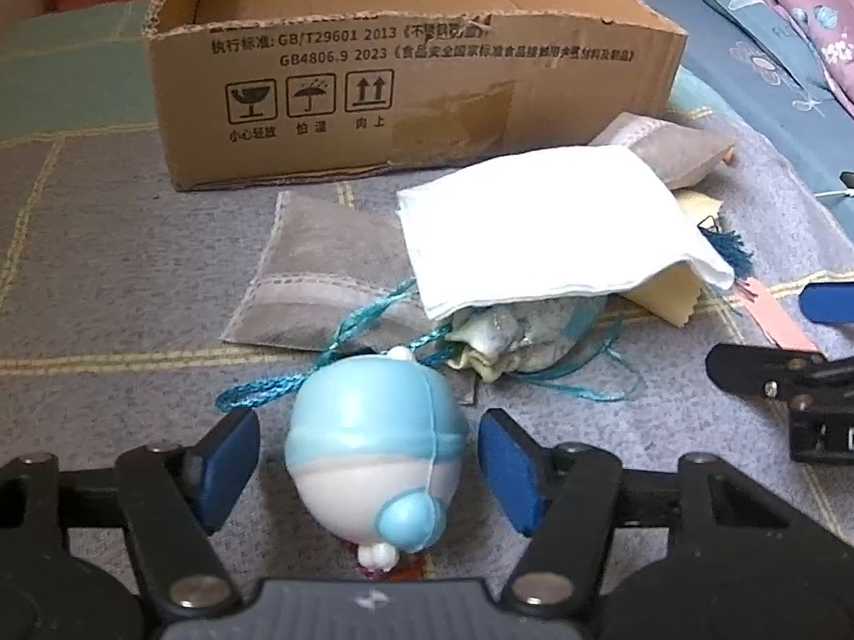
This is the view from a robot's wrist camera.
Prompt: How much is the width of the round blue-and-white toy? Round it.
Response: 5 cm

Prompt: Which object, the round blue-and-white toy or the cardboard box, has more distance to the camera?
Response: the cardboard box

